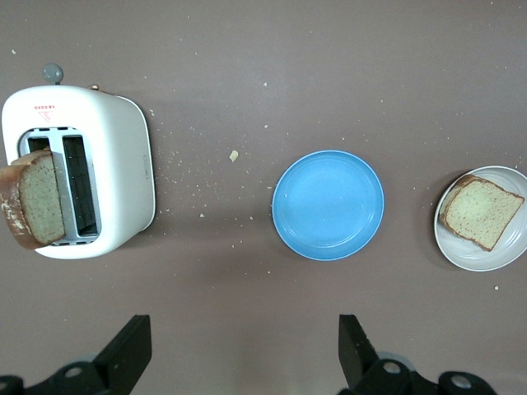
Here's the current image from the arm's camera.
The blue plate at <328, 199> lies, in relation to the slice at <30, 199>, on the right side of it in the image.
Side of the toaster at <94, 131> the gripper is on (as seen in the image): right
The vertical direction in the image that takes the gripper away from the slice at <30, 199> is down.
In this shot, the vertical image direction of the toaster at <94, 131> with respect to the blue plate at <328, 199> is up.
